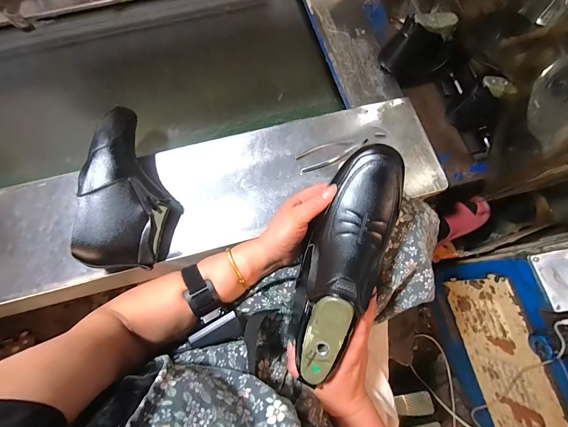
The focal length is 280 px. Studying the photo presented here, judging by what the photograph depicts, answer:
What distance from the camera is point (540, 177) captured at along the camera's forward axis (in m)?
0.537

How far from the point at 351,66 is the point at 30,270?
2.557 feet

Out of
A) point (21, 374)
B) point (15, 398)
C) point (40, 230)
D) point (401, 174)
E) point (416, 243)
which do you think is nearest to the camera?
point (15, 398)

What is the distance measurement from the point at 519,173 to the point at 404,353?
2.462 feet

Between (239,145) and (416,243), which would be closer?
(416,243)

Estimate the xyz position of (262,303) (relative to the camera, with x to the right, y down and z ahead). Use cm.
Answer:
(-2.9, 12.5, 39.1)

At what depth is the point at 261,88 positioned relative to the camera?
2.271 feet

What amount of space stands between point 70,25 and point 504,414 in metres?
1.636

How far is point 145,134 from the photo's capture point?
636mm

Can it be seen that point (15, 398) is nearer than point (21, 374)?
Yes

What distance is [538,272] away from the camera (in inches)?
25.60

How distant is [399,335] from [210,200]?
0.865 metres

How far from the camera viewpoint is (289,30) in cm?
74.6

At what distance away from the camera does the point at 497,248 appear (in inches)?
35.34

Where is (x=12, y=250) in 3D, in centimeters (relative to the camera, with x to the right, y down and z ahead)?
(-50.5, 6.8, 52.4)

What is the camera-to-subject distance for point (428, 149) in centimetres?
59.1

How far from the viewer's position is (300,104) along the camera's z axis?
65.0 cm

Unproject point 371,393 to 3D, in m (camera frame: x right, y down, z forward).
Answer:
(0.125, 0.256, 0.400)

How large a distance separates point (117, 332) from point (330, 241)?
0.254m

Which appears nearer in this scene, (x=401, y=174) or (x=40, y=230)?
(x=401, y=174)

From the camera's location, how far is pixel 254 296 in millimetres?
397

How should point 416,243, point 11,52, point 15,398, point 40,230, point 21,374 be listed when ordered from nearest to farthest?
point 15,398 → point 21,374 → point 416,243 → point 40,230 → point 11,52

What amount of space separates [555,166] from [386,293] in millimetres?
407
